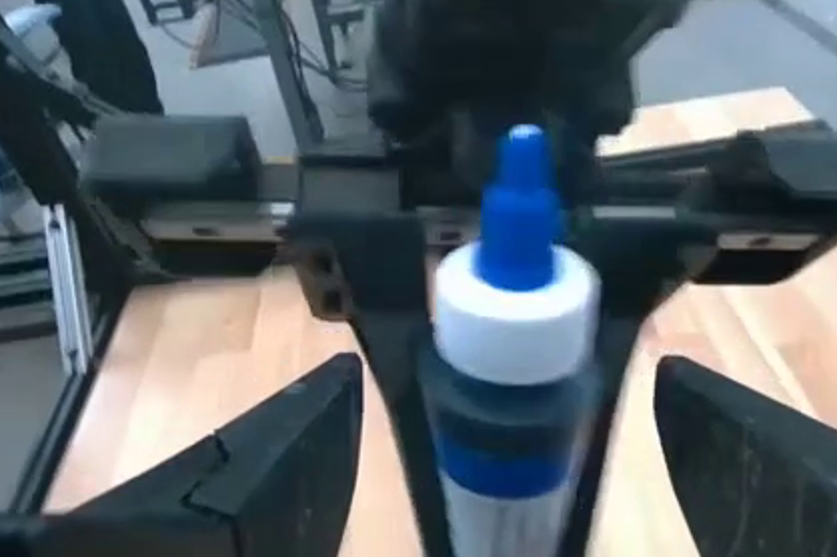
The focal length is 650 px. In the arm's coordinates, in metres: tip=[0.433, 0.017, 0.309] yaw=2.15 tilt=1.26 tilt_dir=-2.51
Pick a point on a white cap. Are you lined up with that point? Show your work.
White cap: at (515, 323)
Where the gripper would land, going straight down: (509, 401)
Gap right in the picture ≈ 0.002 m
Gap up in the picture ≈ 0.002 m
Picture right, in the arm's axes = (cos(yaw), sin(yaw)) = (cos(2.15), sin(2.15)) = (-0.547, 0.837)
Picture up, in the arm's axes = (-sin(yaw), cos(yaw)) = (-0.837, -0.547)
Move = gap right · picture right + gap up · picture up = 0.002 · (-0.547, 0.837) + 0.002 · (-0.837, -0.547) = (-0.003, 0.001) m
Target = tip + move = (0.433, 0.017) + (-0.003, 0.001) = (0.430, 0.018) m
Distance to move = √((-0.003)² + 0.001²) = 0.003 m
Lined up (within 0.02 m)? 0.003 < 0.02, so yes
